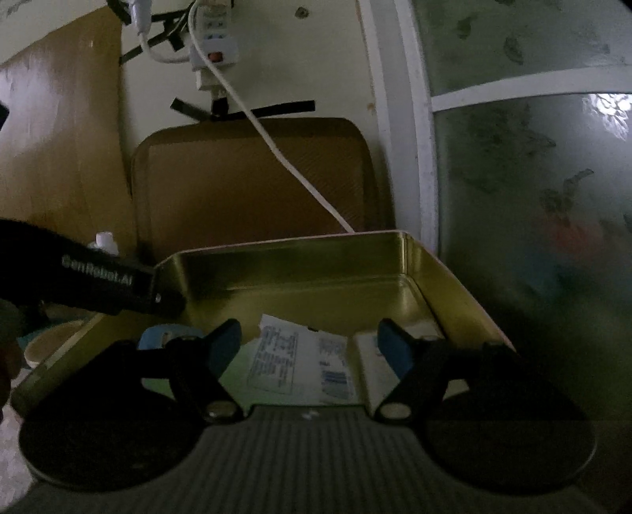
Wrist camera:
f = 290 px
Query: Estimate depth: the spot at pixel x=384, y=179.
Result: Around 41.1 centimetres
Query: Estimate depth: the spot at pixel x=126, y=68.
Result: Around 31.1 centimetres
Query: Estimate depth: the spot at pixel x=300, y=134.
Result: Around 35.3 centimetres
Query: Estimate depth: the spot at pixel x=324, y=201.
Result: Around 35.3 centimetres
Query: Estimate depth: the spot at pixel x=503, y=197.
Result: Around 25.0 centimetres
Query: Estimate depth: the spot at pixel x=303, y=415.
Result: Around 5.7 centimetres
